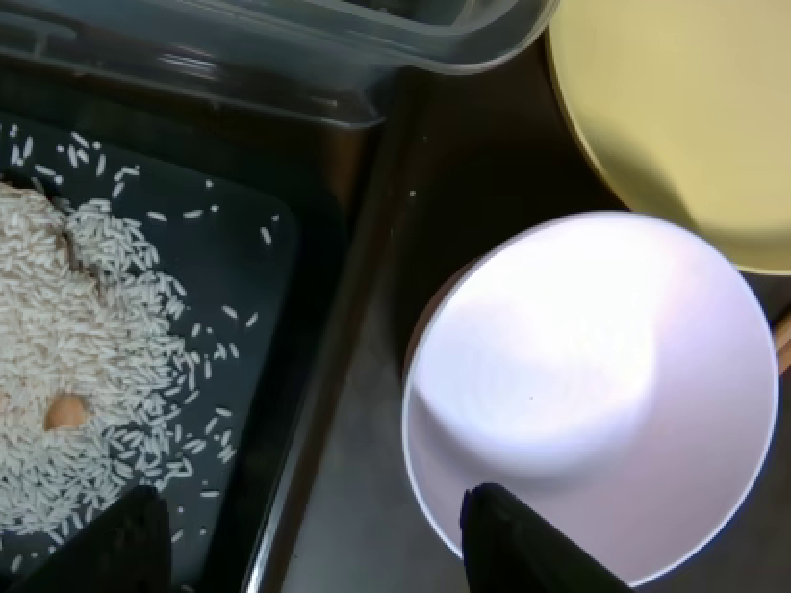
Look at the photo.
Input: What side-to-side motion aligns the claw with the bowl at (x=589, y=380)? Report lengths in inches. Number only. Count right as positive.
Output: +4.1
Input: Measured only along the gripper's pointing direction, how far away from the fingertips is the bowl at (x=589, y=380)? Report lengths in inches. Number only.
Output: 4.9
